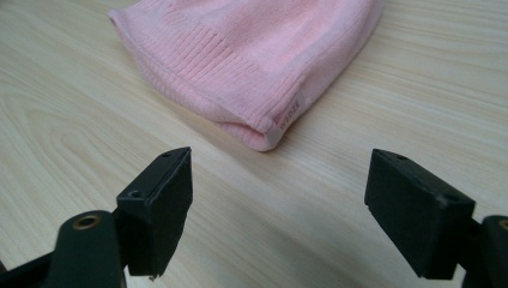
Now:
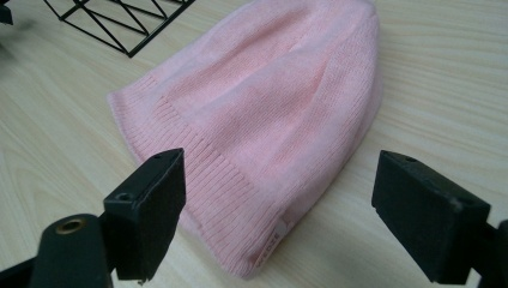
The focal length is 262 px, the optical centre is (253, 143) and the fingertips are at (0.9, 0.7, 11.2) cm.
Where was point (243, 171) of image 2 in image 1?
[257, 63]
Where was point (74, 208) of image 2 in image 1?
[75, 121]
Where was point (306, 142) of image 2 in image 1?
[317, 34]
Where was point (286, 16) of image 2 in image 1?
out of view
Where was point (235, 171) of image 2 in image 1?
[248, 63]
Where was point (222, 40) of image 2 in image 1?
out of view
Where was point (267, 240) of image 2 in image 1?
[289, 104]
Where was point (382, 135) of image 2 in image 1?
[386, 36]
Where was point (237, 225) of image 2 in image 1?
[258, 94]
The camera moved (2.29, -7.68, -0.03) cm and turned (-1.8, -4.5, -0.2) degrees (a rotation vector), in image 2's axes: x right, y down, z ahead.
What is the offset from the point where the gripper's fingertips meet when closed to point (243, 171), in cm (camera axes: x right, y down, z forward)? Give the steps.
Match in image 1: (257, 63)
Lens distortion: small
Without the rotation = (257, 63) rotated by (1.8, 4.5, 0.2) degrees = (278, 54)
Disparity in y = 54 − 171 = -117 px
Pixels from centre = 54 − 143 = -89 px
Depth = (focal length × move down − pixels from centre × move ahead) ÷ disparity = (262 × (-7.68) − (-89) × (-0.03)) ÷ (-117) = (-2012.16 − 2.67) ÷ (-117) = -2014.83 ÷ (-117) = 17.2 cm
Right of the camera = (x − centre x) × depth ÷ focal length = (243 − 253) × 17.2 ÷ 262 = -0.7 cm
Down from the camera = (y − centre y) × depth ÷ focal length = (171 − 143) × 17.2 ÷ 262 = 1.8 cm
Offset = (right, down, depth) − fingertips = (-0.7, 1.8, 17.2) − (0.9, 0.7, 11.2) = (-1.6, 1.1, 6.0) cm
Would closing now pinch that exact spot? no
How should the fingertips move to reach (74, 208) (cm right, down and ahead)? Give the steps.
Match in image 1: (75, 121)
Lens distortion: small
Without the rotation = (75, 121) rotated by (1.8, 4.5, 0.2) degrees = (103, 113)
Disparity in y = 113 − 208 = -95 px
Pixels from centre = 113 − 143 = -30 px
Depth = (focal length × move down − pixels from centre × move ahead) ÷ disparity = (262 × (-7.68) − (-30) × (-0.03)) ÷ (-95) = (-2012.16 − 0.9) ÷ (-95) = -2013.06 ÷ (-95) = 21.2 cm
Right of the camera ≈ -14.7 cm
Down from the camera ≈ 5.3 cm
Offset = (right, down, depth) − fingertips = (-14.7, 5.3, 21.2) − (0.9, 0.7, 11.2) = (-15.6, 4.6, 10.0) cm
Would closing now pinch that exact spot? no
